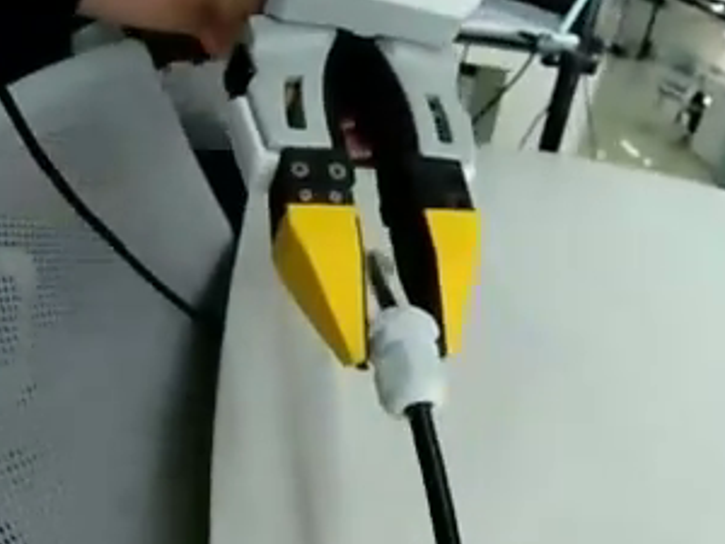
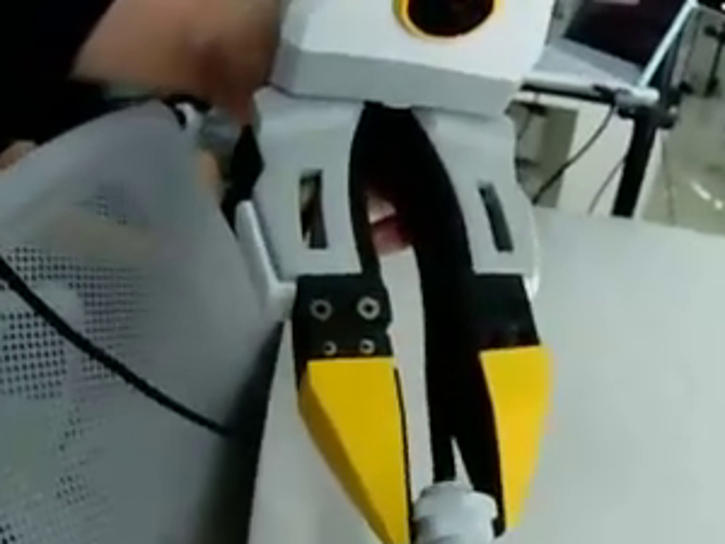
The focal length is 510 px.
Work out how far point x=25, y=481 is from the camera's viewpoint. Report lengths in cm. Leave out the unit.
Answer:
14.1
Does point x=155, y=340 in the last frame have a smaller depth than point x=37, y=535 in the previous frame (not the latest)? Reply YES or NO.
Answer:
NO
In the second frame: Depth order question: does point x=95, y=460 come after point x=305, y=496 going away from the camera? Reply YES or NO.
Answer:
NO
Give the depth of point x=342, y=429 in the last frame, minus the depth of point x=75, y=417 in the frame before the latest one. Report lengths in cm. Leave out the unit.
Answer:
-6.9
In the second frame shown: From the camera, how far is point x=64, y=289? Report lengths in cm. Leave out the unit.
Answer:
19.0
